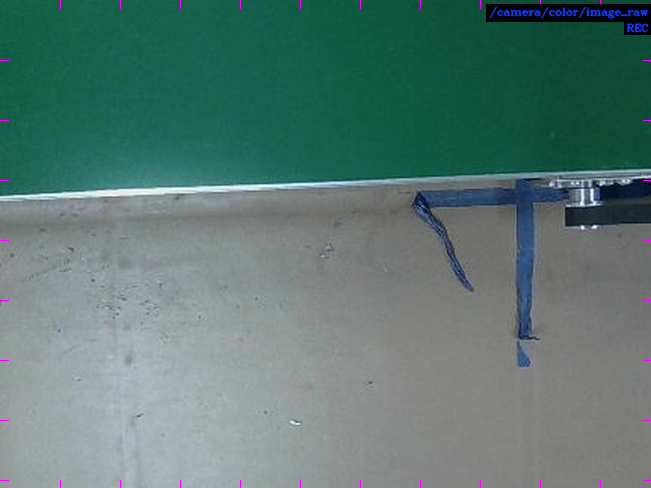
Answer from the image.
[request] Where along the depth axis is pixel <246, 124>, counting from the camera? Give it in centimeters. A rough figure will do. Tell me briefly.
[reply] About 35 cm.
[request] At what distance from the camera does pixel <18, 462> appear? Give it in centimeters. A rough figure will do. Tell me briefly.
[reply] 45 cm.
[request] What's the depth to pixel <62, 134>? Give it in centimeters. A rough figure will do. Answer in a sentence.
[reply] I'd say 36 cm.
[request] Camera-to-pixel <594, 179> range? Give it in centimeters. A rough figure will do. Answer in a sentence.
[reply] The depth is 34 cm.
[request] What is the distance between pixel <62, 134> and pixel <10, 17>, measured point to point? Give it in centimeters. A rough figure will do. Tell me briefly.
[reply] Around 7 cm, point to point.
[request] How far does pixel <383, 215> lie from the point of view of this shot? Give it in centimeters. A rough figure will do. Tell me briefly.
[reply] Roughly 42 cm from the viewpoint.
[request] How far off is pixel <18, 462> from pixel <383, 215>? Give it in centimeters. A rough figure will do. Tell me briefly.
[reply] About 28 cm, straight-line.
